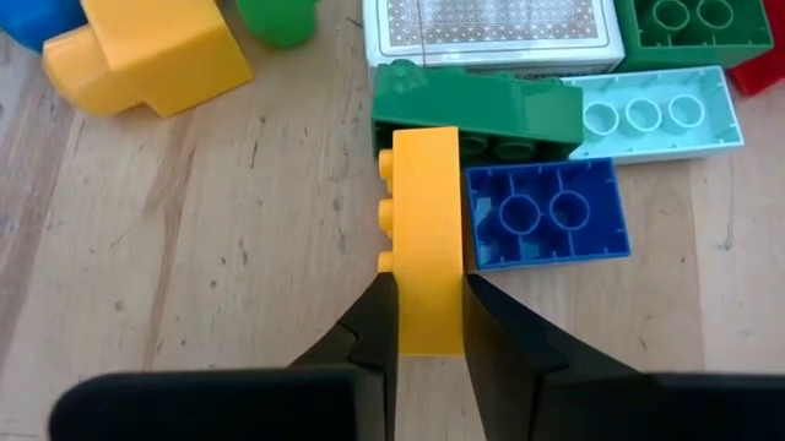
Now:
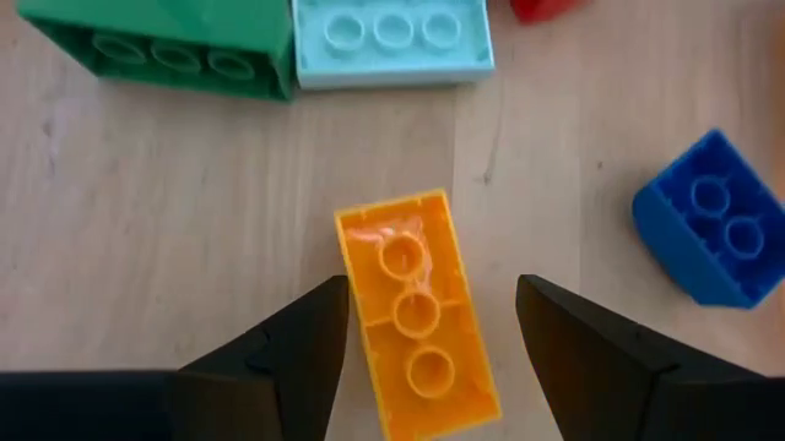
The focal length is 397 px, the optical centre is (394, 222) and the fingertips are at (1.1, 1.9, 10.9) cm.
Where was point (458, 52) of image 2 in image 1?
[700, 131]
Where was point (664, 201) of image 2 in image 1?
out of view
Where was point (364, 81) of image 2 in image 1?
[620, 161]
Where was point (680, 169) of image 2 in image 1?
out of view
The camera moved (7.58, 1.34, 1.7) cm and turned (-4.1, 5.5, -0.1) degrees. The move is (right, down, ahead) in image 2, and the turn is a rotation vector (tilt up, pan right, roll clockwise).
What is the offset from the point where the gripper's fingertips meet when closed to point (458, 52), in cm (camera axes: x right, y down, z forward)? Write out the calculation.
Match in image 1: (700, 131)
Lens distortion: small
With the camera's turn undone = (700, 131) rotated by (4.1, -5.5, 0.1) degrees = (648, 108)
Parallax in x = 648 - 458 = 190 px
Pixels from centre = 648 - 394 = 254 px
Depth = (focal length * move right - pixels from centre * move ahead) / parallax = (397 * 7.58 - 254 * 1.7) / 190 = (3009.26 - 431.8) / 190 = 2577.46 / 190 = 13.6 cm
Right of the camera = (x - centre x) * depth / focal length = (458 - 394) * 13.6 / 397 = 2.2 cm
Down from the camera = (y - centre y) * depth / focal length = (52 - 222) * 13.6 / 397 = -5.8 cm
Offset = (right, down, depth) - fingertips = (2.2, -5.8, 13.6) - (1.1, 1.9, 10.9) = (1.1, -7.7, 2.7) cm
Between the fingers? no
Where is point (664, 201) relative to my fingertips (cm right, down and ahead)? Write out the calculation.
Match in image 1: out of view, so can't triangulate
Estimated depth ≈ 11.8 cm
Right of the camera = (x - centre x) * depth / focal length = (664 - 394) * 11.8 / 397 = 8.0 cm
Down from the camera = (y - centre y) * depth / focal length = (201 - 222) * 11.8 / 397 = -0.6 cm
Offset = (right, down, depth) - fingertips = (8.0, -0.6, 11.8) - (1.1, 1.9, 10.9) = (6.9, -2.5, 0.9) cm
Between the fingers? no
